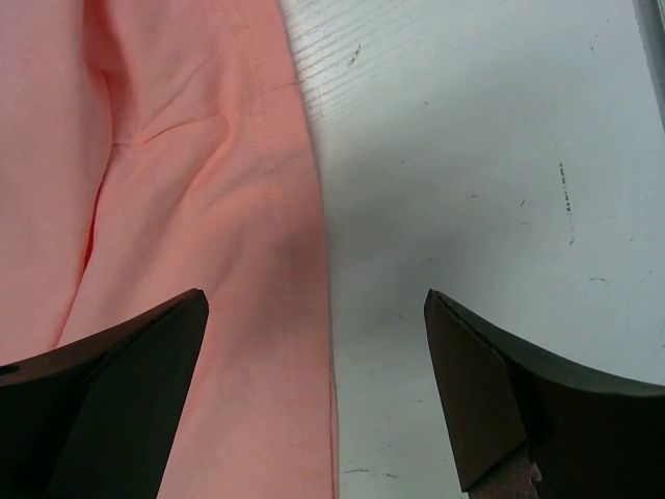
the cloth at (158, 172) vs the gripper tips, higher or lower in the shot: Higher.
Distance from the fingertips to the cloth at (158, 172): 10.9cm.
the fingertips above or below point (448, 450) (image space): Above.
